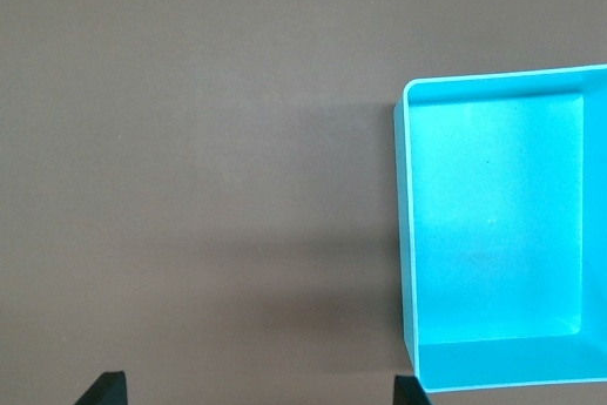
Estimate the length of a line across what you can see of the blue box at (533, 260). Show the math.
Real size ≈ 31.8 cm
Edges: (524, 72), (539, 383)
Size in pixels = √((539 - 524)² + (383 - 72)²) = 311 px
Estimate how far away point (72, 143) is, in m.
0.553
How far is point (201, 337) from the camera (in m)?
0.579
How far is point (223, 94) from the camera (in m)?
0.541
